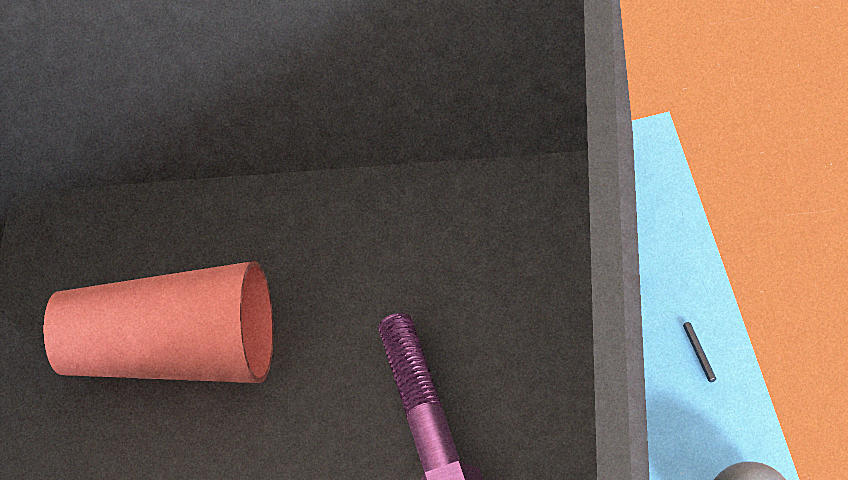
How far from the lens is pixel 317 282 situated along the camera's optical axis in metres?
0.90

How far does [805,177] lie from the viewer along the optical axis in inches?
64.84

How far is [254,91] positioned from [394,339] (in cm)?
16.5

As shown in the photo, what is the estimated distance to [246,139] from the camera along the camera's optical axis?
918mm

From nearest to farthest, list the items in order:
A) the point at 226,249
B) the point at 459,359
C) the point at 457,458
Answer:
1. the point at 457,458
2. the point at 459,359
3. the point at 226,249

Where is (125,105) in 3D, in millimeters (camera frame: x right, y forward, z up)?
(-172, 895, 78)

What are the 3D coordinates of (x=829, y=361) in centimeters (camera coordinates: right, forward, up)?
(39.9, 152.5, -12.0)

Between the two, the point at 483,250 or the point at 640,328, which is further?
the point at 483,250

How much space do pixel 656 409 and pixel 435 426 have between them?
118 mm

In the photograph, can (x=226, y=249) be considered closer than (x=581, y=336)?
No

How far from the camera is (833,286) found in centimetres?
157.0

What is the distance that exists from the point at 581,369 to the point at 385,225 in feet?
0.50

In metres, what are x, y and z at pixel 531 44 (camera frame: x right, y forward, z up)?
(0.058, 0.837, 0.106)

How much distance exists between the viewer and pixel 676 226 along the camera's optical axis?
2.886 feet

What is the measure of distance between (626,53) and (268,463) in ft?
3.44

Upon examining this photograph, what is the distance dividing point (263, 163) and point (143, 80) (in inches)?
3.86

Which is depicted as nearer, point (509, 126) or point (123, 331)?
point (123, 331)

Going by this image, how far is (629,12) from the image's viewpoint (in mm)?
1814

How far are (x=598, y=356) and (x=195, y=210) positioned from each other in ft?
1.34

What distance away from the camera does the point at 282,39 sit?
841 mm

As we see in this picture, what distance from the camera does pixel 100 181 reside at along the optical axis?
0.96 meters

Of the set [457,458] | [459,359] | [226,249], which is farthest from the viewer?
[226,249]

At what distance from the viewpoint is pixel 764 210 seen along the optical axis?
5.358 feet
